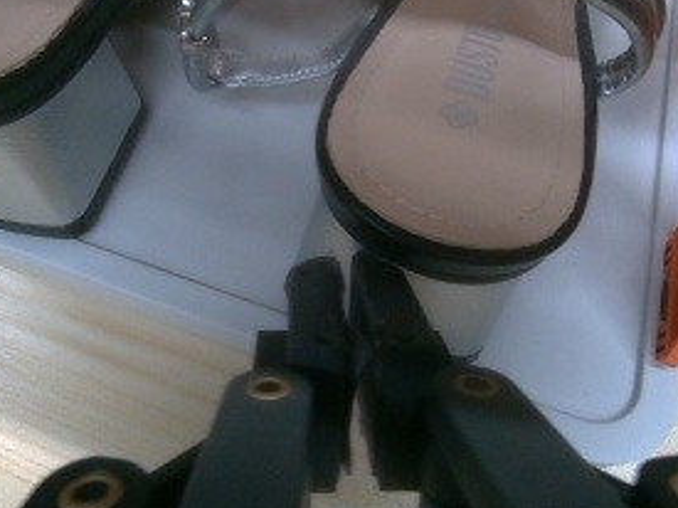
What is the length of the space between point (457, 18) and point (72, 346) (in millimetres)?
120

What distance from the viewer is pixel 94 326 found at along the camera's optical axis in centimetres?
13.5

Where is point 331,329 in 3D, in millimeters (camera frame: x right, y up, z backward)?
(-1, -11, -80)

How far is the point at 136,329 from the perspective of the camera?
0.446ft

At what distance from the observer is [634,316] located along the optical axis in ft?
0.482

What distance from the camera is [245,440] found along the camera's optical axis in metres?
0.060

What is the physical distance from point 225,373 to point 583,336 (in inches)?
3.61

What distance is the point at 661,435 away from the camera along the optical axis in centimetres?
13.1

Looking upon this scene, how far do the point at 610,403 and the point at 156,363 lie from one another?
0.369ft

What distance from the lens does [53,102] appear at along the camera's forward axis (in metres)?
0.110

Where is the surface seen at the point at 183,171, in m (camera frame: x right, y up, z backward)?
(-0.044, 0.023, -0.150)

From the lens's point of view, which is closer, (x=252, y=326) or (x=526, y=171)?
(x=526, y=171)

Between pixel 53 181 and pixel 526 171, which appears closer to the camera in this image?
pixel 526 171

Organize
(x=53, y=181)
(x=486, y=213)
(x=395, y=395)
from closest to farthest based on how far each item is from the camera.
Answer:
(x=395, y=395) < (x=486, y=213) < (x=53, y=181)

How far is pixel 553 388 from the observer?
0.441 ft

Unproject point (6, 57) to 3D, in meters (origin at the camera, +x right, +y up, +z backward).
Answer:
(-0.063, 0.037, -0.096)

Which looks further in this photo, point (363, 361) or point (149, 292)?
point (149, 292)

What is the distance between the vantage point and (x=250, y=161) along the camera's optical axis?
15.3 centimetres

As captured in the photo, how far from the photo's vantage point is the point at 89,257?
135 millimetres

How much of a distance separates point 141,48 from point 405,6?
10.2 centimetres

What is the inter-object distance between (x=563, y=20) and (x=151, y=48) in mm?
121

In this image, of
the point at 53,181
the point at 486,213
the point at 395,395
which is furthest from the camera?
the point at 53,181

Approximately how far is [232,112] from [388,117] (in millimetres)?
76
